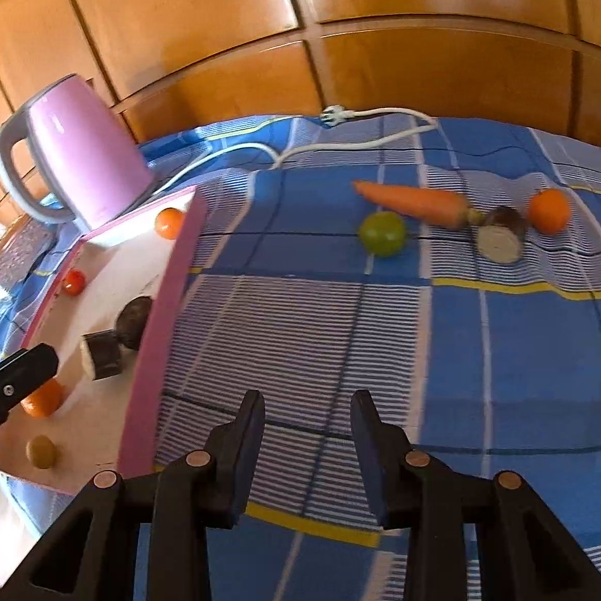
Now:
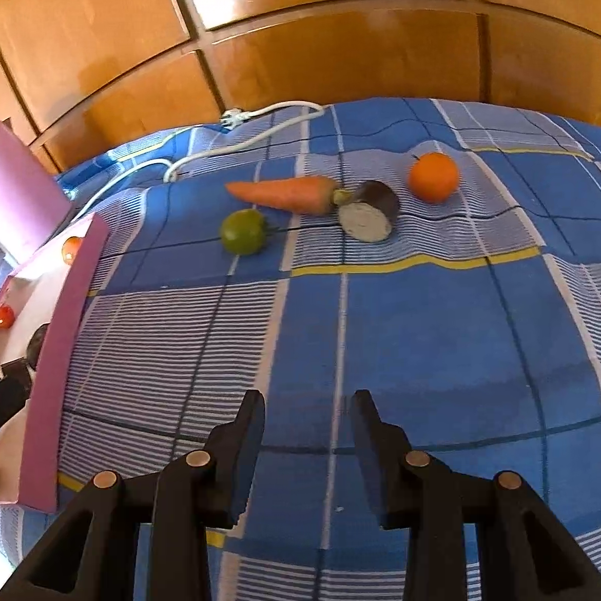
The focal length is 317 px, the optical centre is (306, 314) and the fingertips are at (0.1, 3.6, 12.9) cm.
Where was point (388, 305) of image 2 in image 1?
[522, 324]
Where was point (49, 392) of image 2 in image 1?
[154, 372]
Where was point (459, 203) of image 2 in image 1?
[566, 238]
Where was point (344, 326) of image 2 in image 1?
[487, 338]
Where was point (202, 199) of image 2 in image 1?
[319, 192]
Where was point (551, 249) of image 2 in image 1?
out of view
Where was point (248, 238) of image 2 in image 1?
[391, 242]
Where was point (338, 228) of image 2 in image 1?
[470, 245]
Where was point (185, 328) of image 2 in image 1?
[322, 322]
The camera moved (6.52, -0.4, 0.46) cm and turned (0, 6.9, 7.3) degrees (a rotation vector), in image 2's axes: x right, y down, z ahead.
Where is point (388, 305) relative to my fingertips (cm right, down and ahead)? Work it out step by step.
In image 1: (522, 324)
Lens distortion: too large to triangulate
Estimated depth ~ 16.9 cm
Right of the camera = (x - centre x) * depth / focal length = (388 - 306) * 16.9 / 317 = 4.4 cm
Down from the camera = (y - centre y) * depth / focal length = (305 - 314) * 16.9 / 317 = -0.5 cm
Offset = (right, down, depth) - fingertips = (4.4, -0.5, 16.9) - (0.1, 3.6, 12.9) = (4.3, -4.1, 4.0) cm
Between the fingers? no
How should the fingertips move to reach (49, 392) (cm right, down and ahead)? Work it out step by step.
In image 1: (154, 372)
Lens distortion: too large to triangulate
Estimated depth ~ 15.6 cm
Right of the camera ~ -17.3 cm
Down from the camera ~ 5.3 cm
Offset = (right, down, depth) - fingertips = (-17.3, 5.3, 15.6) - (0.1, 3.6, 12.9) = (-17.4, 1.7, 2.7) cm
Between the fingers? no
